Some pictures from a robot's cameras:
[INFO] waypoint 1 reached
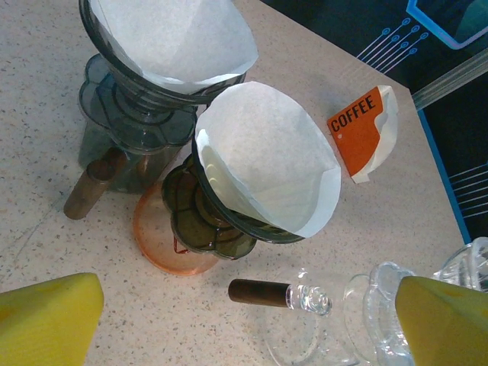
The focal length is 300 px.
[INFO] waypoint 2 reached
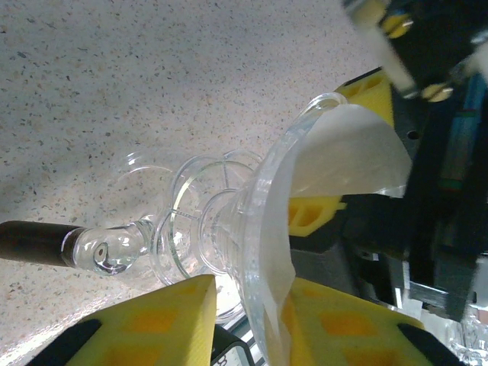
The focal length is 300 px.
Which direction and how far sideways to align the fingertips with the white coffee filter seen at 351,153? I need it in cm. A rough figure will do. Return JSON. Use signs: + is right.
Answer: {"right_cm": 5}
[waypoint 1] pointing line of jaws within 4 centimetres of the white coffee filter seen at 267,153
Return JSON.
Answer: {"result": true}
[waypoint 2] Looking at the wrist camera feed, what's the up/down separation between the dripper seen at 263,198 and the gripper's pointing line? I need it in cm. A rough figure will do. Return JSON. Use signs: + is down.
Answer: {"down_cm": -3}
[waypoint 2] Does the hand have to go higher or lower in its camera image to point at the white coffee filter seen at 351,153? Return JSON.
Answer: {"result": "up"}
